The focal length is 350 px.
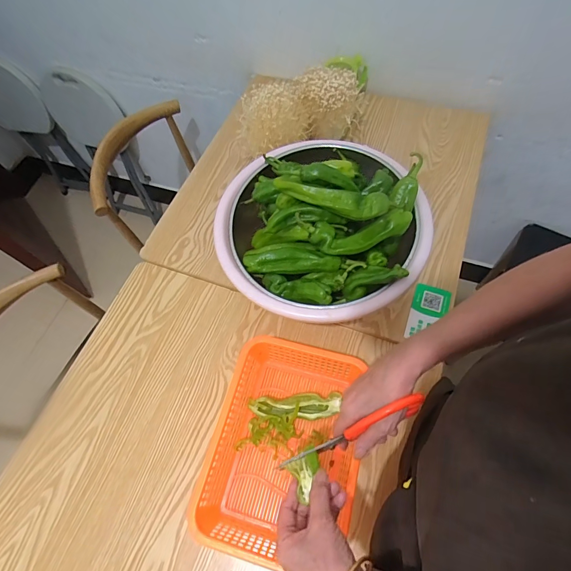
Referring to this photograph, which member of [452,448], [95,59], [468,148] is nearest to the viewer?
[452,448]

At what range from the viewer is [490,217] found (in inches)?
41.28

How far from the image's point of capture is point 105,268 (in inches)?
60.40

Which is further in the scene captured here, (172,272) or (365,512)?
(172,272)

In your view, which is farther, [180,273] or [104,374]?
[180,273]

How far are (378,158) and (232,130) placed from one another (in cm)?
32.4

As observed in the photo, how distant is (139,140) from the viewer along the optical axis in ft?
4.236

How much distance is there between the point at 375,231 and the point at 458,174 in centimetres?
32.6

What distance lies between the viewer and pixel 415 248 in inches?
20.81

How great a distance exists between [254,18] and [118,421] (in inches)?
32.77

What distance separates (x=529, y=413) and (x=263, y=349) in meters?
0.395

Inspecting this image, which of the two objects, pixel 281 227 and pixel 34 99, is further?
pixel 34 99

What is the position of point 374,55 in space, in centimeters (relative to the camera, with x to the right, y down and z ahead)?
(18.3, -46.9, 70.1)

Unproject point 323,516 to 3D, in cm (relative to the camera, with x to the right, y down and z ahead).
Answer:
(3.8, 22.5, 35.0)

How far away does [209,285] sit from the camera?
672 mm

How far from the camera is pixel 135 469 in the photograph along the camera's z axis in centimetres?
55.2

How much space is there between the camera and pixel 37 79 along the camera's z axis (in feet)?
3.907

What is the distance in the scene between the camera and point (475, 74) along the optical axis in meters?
0.695

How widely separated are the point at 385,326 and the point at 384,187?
233 mm

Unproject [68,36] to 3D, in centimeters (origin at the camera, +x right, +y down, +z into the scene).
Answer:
(-64.6, -74.2, 103.8)

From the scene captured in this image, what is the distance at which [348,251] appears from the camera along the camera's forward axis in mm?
517

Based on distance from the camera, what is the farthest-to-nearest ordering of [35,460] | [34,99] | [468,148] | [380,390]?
[34,99] > [468,148] > [35,460] > [380,390]

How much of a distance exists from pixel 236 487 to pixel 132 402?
0.717 ft
